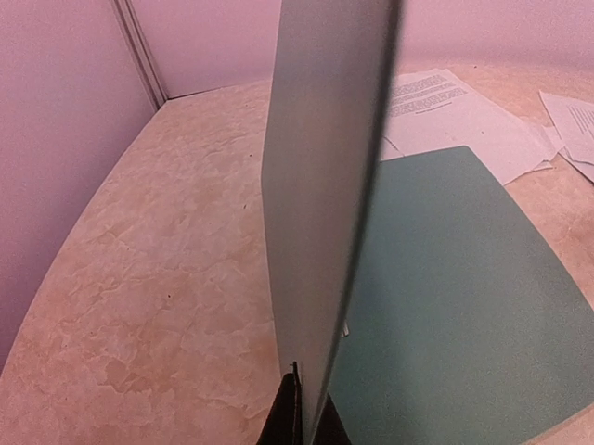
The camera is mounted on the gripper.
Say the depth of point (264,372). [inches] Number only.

8.6

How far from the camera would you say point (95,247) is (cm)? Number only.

35.6

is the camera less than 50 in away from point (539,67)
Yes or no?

yes

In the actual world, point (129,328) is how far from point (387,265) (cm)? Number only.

23.7

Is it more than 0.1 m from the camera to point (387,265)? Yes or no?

yes

